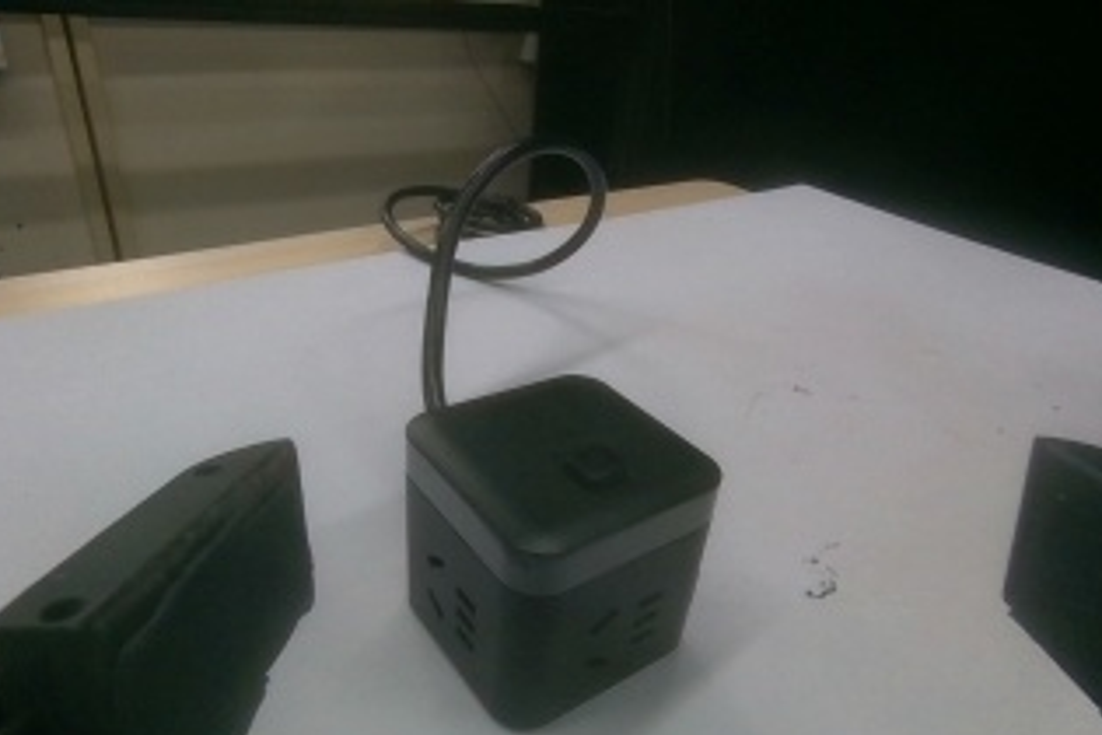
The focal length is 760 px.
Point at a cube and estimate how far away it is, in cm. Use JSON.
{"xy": [561, 540], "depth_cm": 15.4}
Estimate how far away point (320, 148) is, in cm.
144.7
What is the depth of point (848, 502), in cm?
27.4
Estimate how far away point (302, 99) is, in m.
1.384
